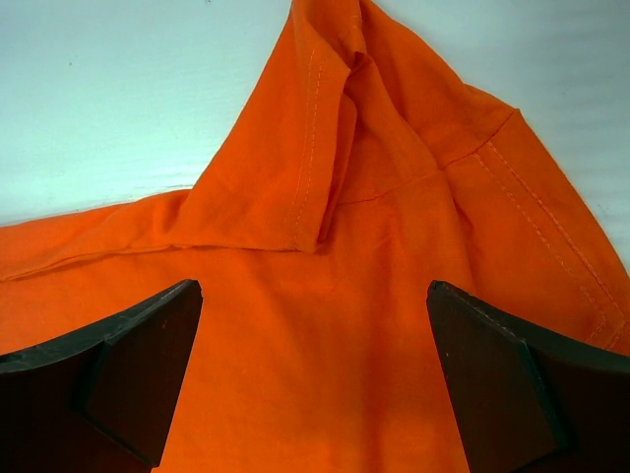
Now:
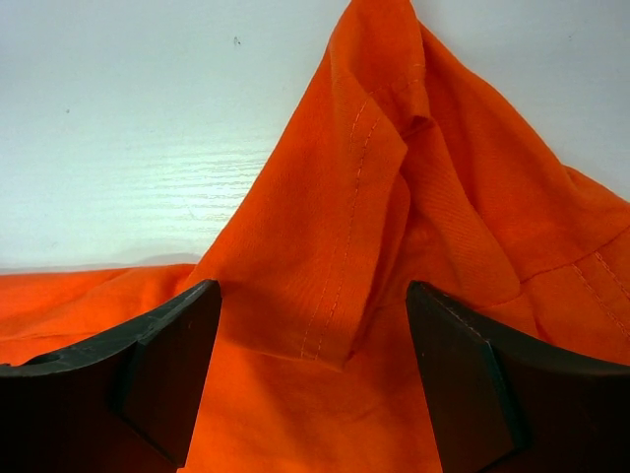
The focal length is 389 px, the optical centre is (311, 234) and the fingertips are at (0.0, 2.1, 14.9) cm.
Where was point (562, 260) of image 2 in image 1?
[466, 150]
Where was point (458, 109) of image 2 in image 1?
[386, 47]
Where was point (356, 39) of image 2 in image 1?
[311, 3]
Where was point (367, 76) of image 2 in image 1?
[321, 29]
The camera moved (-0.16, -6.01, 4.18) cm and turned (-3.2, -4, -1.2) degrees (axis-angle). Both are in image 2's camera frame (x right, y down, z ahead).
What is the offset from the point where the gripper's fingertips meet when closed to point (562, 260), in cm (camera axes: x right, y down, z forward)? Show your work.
Match in image 1: (466, 150)
Lens distortion: small
Corrected for the turn = (466, 150) rotated by (3.2, 4, 1.2) degrees = (503, 128)
Parallax in y = 128 - 260 = -132 px
Pixels from centre = 128 - 234 = -106 px
Depth = (focal length × move down - pixels from centre × move ahead) / parallax = (389 × (-6.01) - (-106) × 4.18) / (-132) = (-2337.89 - (-443.08)) / (-132) = -1894.81 / (-132) = 14.4 cm
Right of the camera = (x - centre x) × depth / focal length = (562 - 311) × 14.4 / 389 = 9.3 cm
Down from the camera = (y - centre y) × depth / focal length = (260 - 234) × 14.4 / 389 = 1.0 cm
From the fingertips = (right, down, depth) - fingertips = (9.3, 1.0, 14.4) - (0.0, 2.1, 14.9) = (9.3, -1.1, -0.5) cm
Between the fingers? no
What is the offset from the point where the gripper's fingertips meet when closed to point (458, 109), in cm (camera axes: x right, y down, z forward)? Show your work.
Match in image 1: (386, 47)
Lens distortion: small
Corrected for the turn = (386, 47) rotated by (3.2, 4, 1.2) degrees = (422, 18)
Parallax in y = 18 - 109 = -91 px
Pixels from centre = 18 - 234 = -216 px
Depth = (focal length × move down - pixels from centre × move ahead) / parallax = (389 × (-6.01) - (-216) × 4.18) / (-91) = (-2337.89 - (-902.88)) / (-91) = -1435.01 / (-91) = 15.8 cm
Right of the camera = (x - centre x) × depth / focal length = (458 - 311) × 15.8 / 389 = 6.0 cm
Down from the camera = (y - centre y) × depth / focal length = (109 - 234) × 15.8 / 389 = -5.1 cm
From the fingertips = (right, down, depth) - fingertips = (6.0, -5.1, 15.8) - (0.0, 2.1, 14.9) = (6.0, -7.2, 0.9) cm
Between the fingers? no
